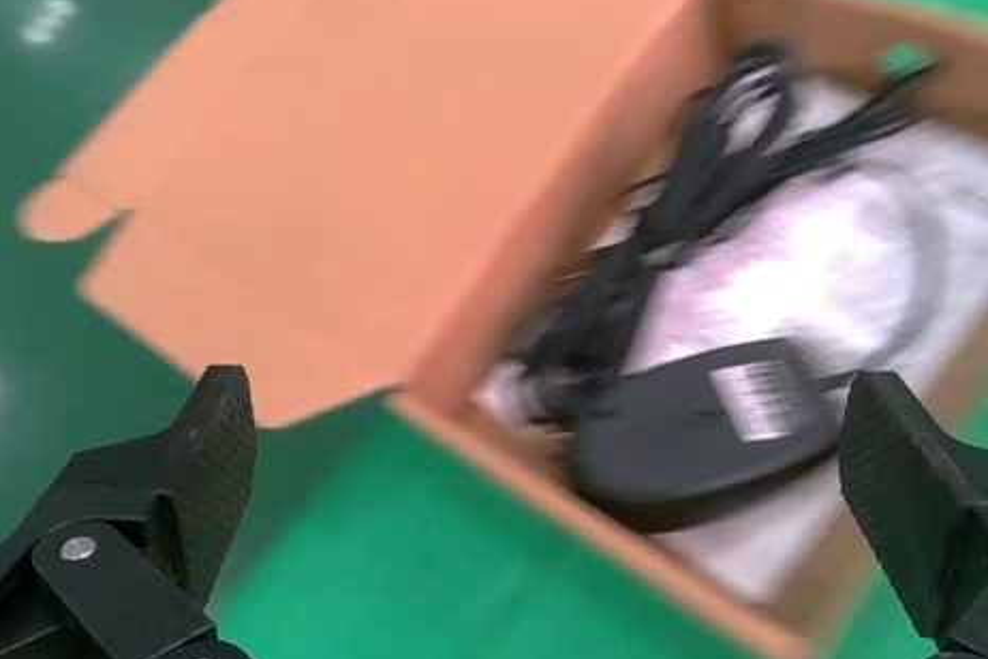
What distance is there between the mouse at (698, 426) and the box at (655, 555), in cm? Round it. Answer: 5
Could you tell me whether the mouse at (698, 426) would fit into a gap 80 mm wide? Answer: Yes
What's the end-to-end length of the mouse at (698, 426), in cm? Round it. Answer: 10
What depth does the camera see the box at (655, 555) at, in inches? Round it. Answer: 13
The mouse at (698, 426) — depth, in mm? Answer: 342
